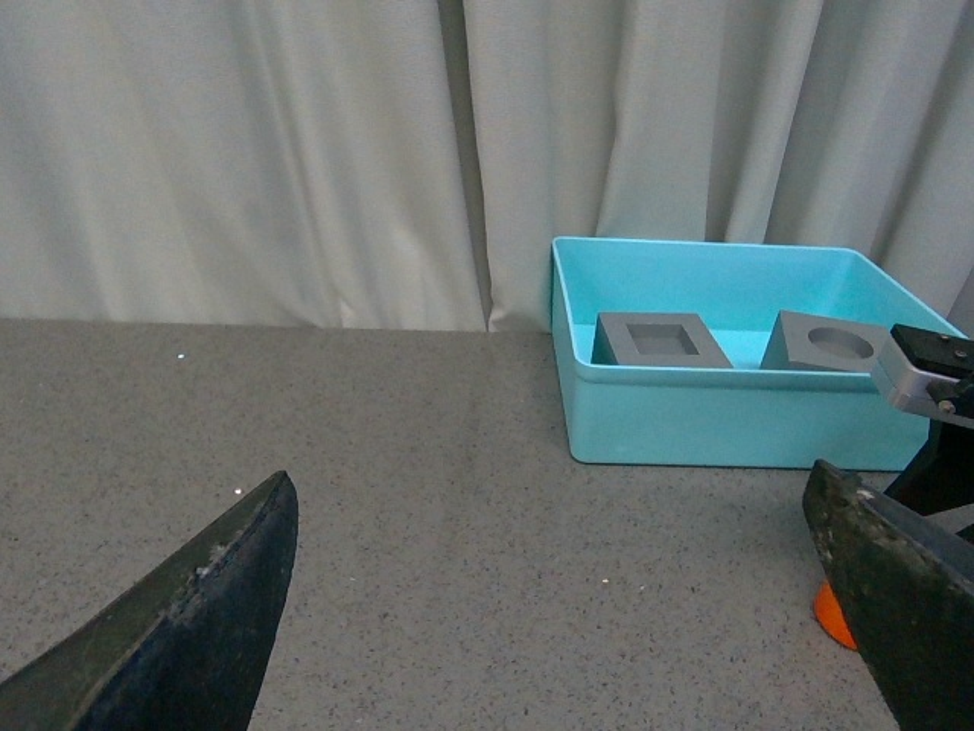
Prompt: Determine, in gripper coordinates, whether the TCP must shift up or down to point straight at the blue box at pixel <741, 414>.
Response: down

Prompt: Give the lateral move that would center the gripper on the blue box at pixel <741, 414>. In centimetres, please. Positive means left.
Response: -18.0

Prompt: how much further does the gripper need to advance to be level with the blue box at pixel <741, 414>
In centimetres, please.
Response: 29.5

